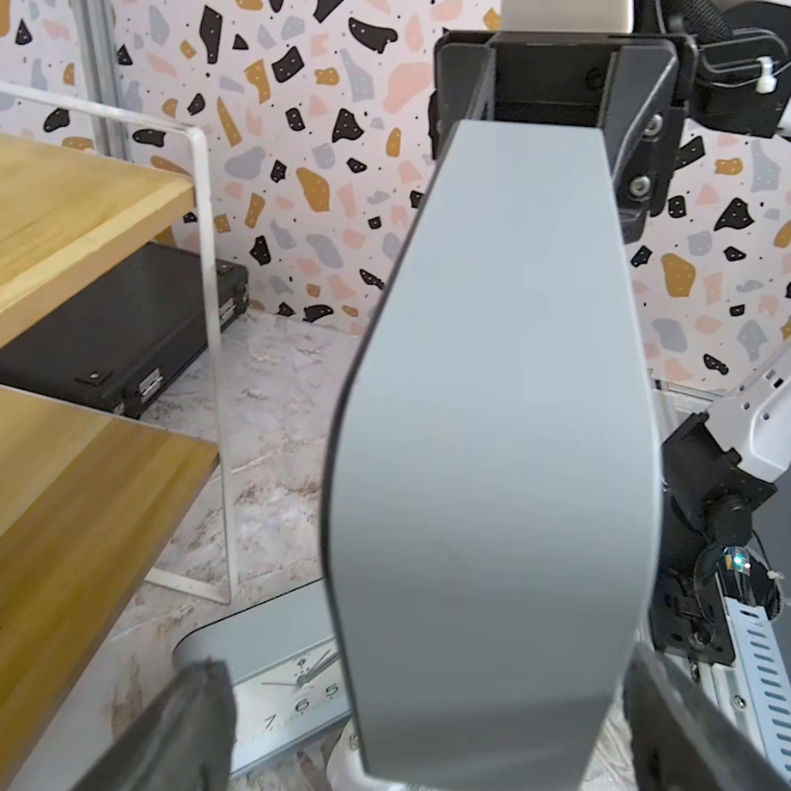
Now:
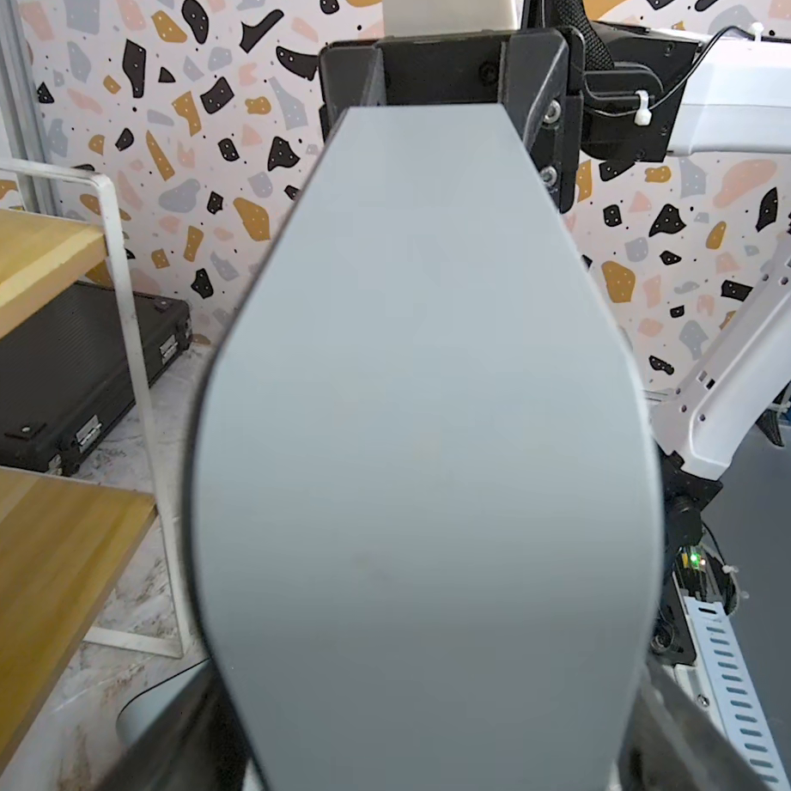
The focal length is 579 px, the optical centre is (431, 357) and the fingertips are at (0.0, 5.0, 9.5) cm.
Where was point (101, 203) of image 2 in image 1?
[190, 157]
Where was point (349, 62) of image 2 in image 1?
[463, 59]
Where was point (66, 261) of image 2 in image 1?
[160, 208]
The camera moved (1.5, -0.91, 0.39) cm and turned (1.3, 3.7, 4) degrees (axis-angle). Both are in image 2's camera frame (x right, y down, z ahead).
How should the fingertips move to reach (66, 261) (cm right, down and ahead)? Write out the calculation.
In image 1: (160, 208)
Lens distortion: small
Without the rotation = (160, 208) rotated by (-1.3, -3.7, -4) degrees = (105, 238)
Parallax in x = 105 - 66 = 39 px
Pixels from centre = 105 - 431 = -326 px
Depth = (focal length * move right - pixels from centre * move ahead) / parallax = (579 * 1.5 - (-326) * 0.39) / 39 = (868.5 - (-127.14)) / 39 = 995.64 / 39 = 25.5 cm
Right of the camera ~ -16.1 cm
Down from the camera ~ -4.0 cm
From the fingertips = (right, down, depth) - fingertips = (-16.1, -4.0, 25.5) - (0.0, 5.0, 9.5) = (-16.1, -9.0, 16.0) cm
Between the fingers? no
